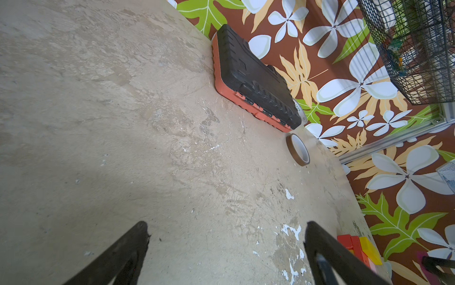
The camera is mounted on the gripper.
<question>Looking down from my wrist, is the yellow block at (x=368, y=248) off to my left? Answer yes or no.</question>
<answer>no</answer>
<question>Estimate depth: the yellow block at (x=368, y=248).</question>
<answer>34.9 centimetres</answer>
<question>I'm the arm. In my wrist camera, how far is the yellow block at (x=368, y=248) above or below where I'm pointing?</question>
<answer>down by 26.6 centimetres</answer>
